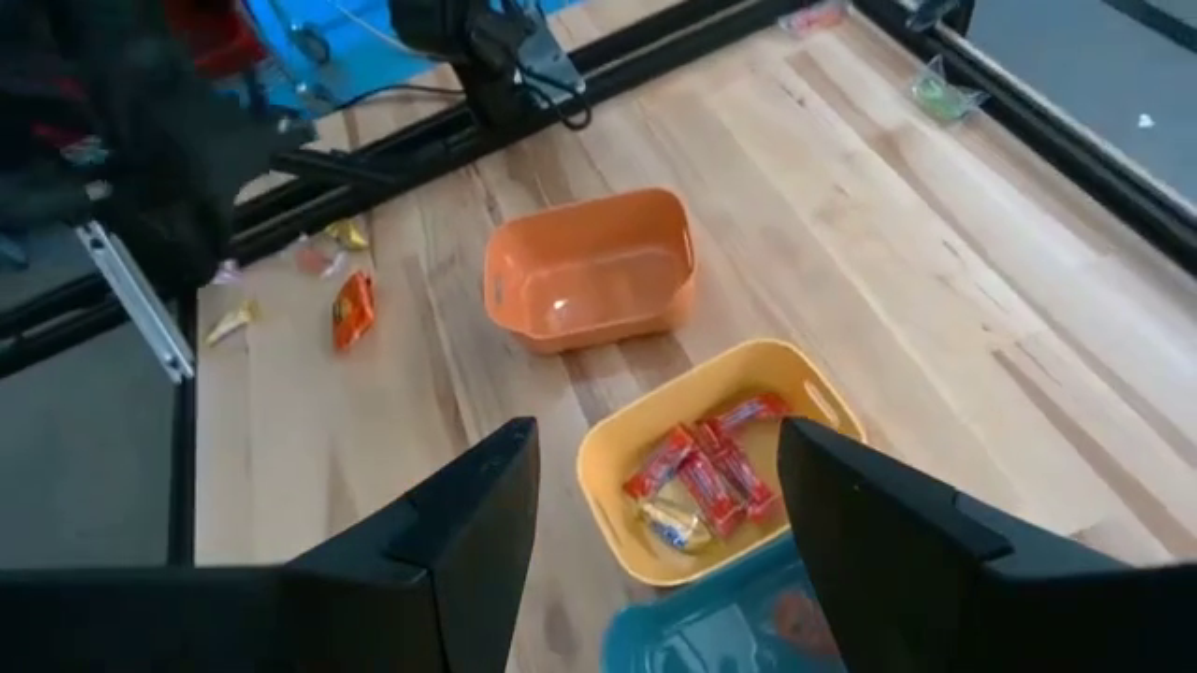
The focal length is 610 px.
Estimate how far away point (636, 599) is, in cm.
37.8
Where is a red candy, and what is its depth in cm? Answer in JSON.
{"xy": [676, 449], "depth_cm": 40.1}
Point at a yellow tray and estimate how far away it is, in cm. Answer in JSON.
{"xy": [762, 365], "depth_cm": 39.3}
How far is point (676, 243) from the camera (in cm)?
49.7
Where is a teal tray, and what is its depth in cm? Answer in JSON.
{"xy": [700, 632], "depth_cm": 35.3}
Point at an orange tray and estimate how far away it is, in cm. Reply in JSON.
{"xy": [588, 283], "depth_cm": 50.9}
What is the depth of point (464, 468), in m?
0.084
